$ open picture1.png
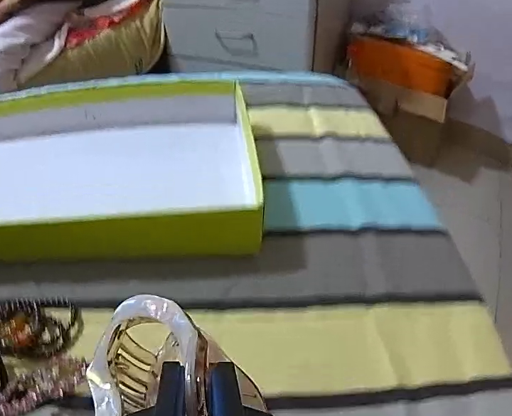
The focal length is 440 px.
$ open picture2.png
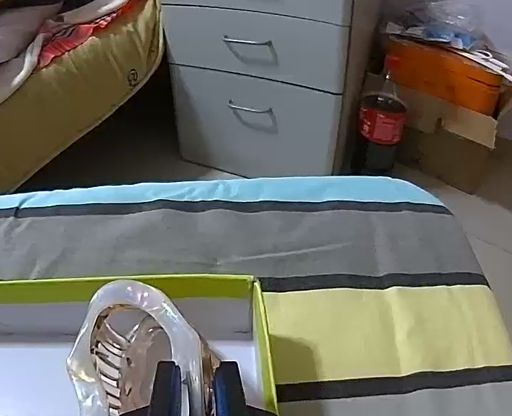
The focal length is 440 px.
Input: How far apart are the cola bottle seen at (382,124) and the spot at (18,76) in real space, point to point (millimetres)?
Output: 710
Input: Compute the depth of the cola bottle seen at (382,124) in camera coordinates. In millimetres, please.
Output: 901
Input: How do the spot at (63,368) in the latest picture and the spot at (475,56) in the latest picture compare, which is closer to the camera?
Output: spot at (63,368) in the latest picture
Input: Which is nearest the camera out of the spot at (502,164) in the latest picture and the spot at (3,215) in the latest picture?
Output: spot at (3,215) in the latest picture
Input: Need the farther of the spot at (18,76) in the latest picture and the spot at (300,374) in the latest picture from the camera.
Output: spot at (18,76) in the latest picture
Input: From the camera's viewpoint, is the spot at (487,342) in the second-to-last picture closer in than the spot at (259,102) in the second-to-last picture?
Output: Yes.
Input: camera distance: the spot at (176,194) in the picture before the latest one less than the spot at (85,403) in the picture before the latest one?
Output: No.
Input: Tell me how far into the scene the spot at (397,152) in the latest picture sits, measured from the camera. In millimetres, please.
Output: 1048
